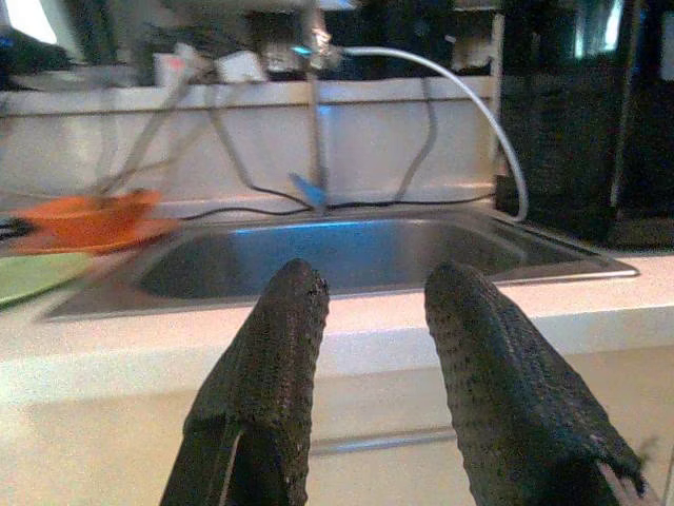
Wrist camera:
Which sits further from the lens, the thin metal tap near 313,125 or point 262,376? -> The thin metal tap near 313,125, I'd say.
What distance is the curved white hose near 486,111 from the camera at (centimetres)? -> Roughly 58.6 centimetres from the viewpoint.
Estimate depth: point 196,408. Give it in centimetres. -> 6.6 centimetres, roughly.
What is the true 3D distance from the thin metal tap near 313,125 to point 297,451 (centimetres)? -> Roughly 74.6 centimetres in a straight line.
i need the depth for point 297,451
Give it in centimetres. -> 6.4 centimetres or so.
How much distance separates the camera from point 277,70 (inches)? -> The depth is 30.2 inches.
